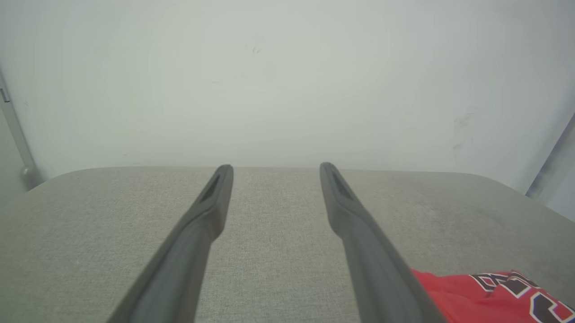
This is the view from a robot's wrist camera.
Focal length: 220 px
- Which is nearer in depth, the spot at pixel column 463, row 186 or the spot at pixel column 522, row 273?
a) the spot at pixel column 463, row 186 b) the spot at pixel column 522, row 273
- b)
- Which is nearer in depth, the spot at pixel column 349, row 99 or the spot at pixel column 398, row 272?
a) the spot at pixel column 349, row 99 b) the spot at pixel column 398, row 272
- b)
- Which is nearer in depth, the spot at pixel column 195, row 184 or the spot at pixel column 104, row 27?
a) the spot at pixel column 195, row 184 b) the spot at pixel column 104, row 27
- a)
